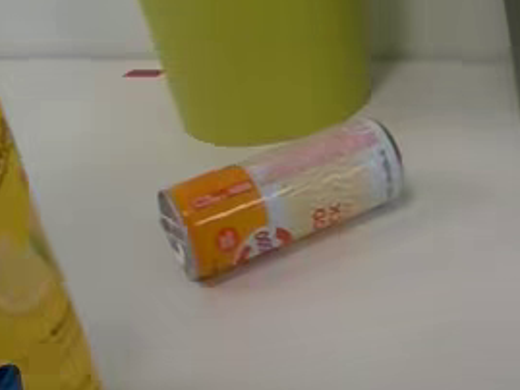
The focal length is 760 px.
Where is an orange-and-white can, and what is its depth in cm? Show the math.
Pixel: (209, 224)
Opposite edges: (170, 240), (396, 149)
Size in pixels = sqrt((396 - 170)^2 + (240 - 149)^2) = 244 px
Physical size: about 13.5 cm
Distance from the camera = focal length * physical size / size in pixels = 760 * 13.5 / 244 = 42.0 cm
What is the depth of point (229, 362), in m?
0.35
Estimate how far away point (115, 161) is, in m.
0.59
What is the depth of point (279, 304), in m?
0.39
